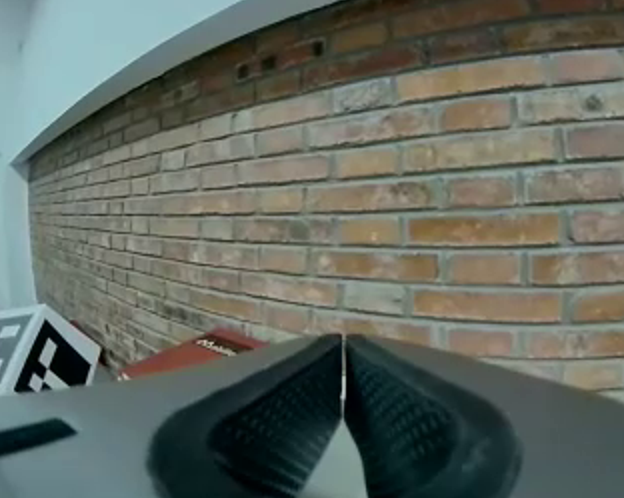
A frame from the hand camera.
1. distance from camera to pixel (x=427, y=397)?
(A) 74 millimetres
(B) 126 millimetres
A
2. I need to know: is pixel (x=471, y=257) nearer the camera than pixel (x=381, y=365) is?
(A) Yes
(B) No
B
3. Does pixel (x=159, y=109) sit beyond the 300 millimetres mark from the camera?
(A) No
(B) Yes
B
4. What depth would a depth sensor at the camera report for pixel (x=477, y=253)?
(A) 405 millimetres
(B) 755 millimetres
A
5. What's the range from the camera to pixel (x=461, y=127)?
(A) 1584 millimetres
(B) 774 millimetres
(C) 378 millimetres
C
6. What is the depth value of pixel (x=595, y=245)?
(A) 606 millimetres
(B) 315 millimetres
B
